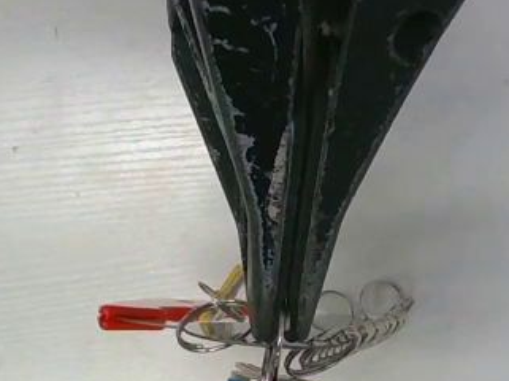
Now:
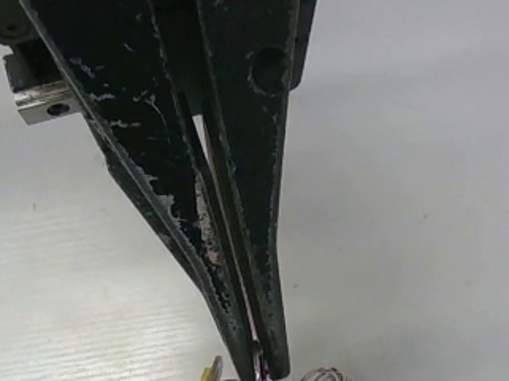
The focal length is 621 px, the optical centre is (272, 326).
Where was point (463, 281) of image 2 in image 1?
out of view
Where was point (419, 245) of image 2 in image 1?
[492, 117]
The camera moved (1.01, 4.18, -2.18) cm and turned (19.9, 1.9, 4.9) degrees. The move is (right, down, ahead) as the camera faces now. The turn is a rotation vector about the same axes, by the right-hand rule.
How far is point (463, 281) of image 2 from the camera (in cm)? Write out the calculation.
Same point in image 1: out of view, so can't triangulate
Depth ≈ 32.4 cm
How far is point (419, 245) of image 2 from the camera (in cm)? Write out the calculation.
Same point in image 1: (492, 117)
Lens distortion: small
Without the rotation = (492, 117) rotated by (-19.9, -1.9, -4.9) degrees = (449, 325)
Disparity in y = 325 - 245 = 80 px
Pixels from centre = 325 - 326 = -1 px
Depth = (focal length × move down - pixels from centre × move ahead) / disparity = (621 × 4.18 - (-1) × (-2.18)) / 80 = (2595.78 - 2.18) / 80 = 2593.6 / 80 = 32.4 cm
